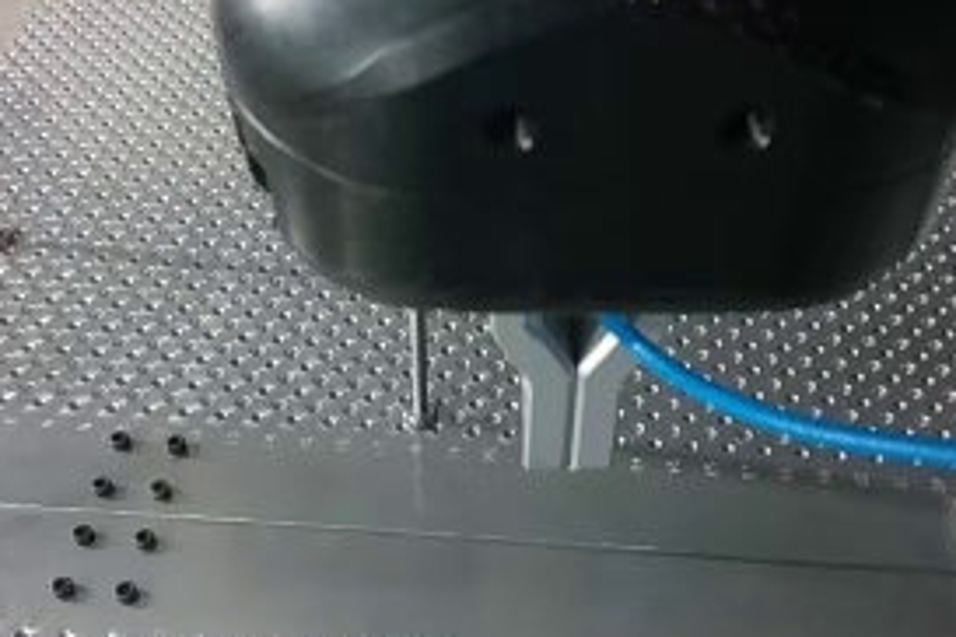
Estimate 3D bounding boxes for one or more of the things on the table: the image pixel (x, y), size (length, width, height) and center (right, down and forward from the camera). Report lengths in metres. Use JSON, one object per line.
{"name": "metal post", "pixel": [421, 414], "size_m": [0.036, 0.010, 0.048], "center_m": [-0.031, 0.030, 0.581]}

